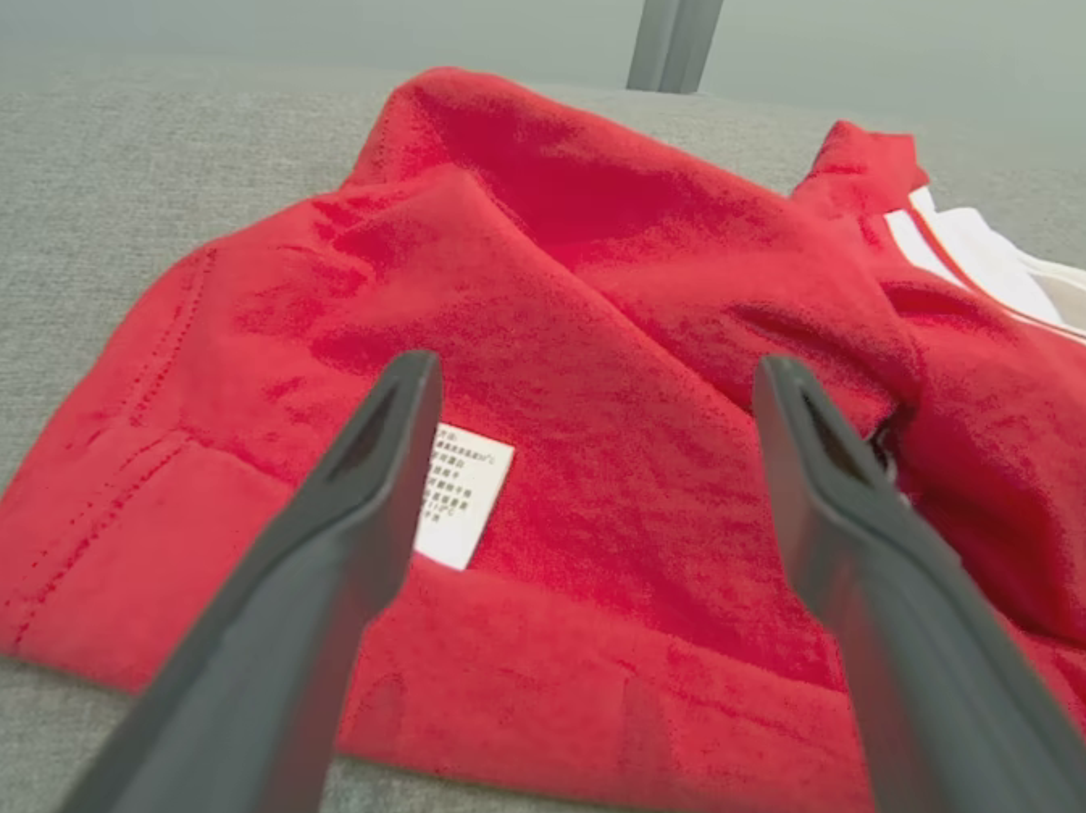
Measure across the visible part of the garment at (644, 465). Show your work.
Actual size ≈ 13.9 cm
Edges: (598, 800), (688, 155)
Size in pixels = √((688 − 598)² + (800 − 155)²) = 651 px
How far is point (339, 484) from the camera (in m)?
0.08
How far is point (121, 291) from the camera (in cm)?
22.2
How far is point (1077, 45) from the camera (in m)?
0.77
